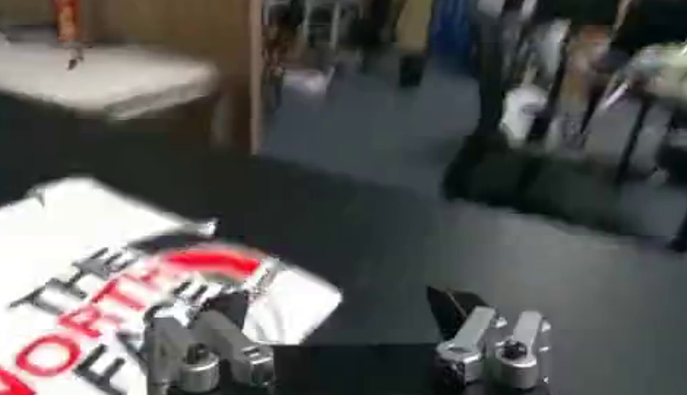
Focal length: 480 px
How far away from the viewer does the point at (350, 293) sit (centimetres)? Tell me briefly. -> Measured from the camera, the point at (350, 293) is 38 centimetres away.
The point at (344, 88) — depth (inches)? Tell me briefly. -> The distance between the lens and the point at (344, 88) is 183 inches.
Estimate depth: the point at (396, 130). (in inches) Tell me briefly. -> In camera coordinates, the point at (396, 130) has a depth of 144 inches.
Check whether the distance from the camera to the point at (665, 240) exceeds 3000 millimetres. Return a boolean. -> False
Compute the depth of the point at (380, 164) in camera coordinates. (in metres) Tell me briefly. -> Along the camera's viewing axis, the point at (380, 164) is 2.99 metres out.
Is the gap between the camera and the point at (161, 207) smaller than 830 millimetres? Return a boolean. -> True
